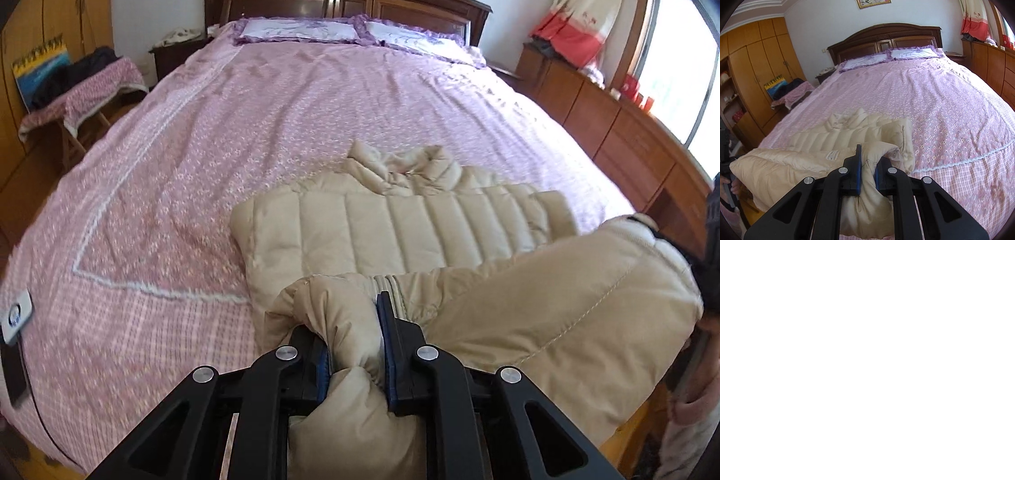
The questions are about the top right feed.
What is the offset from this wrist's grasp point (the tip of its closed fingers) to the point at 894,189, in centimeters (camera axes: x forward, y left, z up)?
(-6.5, -1.8, -0.9)

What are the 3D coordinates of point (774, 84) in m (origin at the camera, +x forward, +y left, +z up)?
(1.495, 1.666, 0.672)

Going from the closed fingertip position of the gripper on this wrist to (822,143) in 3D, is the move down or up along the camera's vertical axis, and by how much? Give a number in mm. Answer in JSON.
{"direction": "down", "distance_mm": 33}

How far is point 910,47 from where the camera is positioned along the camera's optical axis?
1416mm

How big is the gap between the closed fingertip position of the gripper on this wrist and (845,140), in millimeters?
194

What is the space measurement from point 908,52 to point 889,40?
0.445 metres

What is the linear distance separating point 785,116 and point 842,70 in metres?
0.981

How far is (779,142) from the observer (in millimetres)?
495

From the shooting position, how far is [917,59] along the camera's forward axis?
1.132 meters

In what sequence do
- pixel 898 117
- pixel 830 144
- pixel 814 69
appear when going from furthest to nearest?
pixel 814 69 > pixel 898 117 > pixel 830 144

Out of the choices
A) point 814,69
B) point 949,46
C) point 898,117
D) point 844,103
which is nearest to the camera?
point 898,117

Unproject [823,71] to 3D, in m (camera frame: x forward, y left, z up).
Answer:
(1.918, 0.814, 0.962)

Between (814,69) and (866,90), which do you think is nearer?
(866,90)

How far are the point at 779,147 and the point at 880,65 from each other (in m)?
1.246

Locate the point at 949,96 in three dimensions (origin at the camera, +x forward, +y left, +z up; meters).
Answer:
(0.404, -0.371, 0.112)

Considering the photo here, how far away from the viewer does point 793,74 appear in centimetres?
192.8

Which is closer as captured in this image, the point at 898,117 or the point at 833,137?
the point at 833,137

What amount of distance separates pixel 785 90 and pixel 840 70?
93.8 cm

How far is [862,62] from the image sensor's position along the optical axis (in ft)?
4.741

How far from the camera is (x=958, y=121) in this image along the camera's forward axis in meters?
0.292

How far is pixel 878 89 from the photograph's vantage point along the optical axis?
0.651 m

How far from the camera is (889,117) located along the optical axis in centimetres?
41.5

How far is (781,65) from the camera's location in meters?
1.608

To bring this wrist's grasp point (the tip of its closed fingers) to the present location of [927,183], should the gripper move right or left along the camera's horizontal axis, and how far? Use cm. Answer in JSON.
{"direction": "right", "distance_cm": 4.0}

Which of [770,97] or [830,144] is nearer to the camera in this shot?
[830,144]

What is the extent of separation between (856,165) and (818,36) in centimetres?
248.8

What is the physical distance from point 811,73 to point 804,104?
178.3 centimetres
